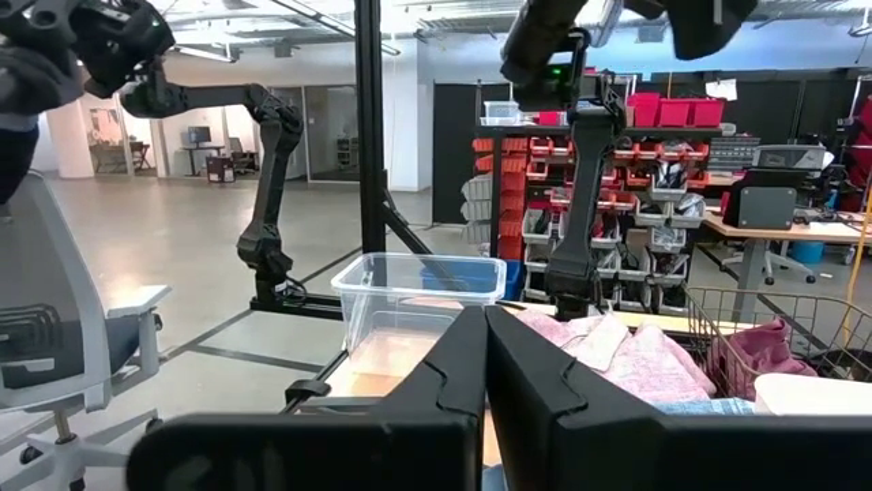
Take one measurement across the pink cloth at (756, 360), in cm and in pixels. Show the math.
Real size ≈ 10.7 cm
Edges: (715, 376), (789, 348)
Size in the image = sqrt((789 - 715)^2 + (376 - 348)^2) = 79 px
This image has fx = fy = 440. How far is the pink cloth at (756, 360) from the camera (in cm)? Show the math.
Distance from the camera = focal length * real size / size in the image = 440 * 10.7 / 79 = 59.6 cm
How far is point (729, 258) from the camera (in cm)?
389.8
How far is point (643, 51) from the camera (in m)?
4.759
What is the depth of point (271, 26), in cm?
517.4
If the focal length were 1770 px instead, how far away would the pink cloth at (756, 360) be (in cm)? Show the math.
Distance from the camera = focal length * real size / size in the image = 1770 * 10.7 / 79 = 239.7 cm
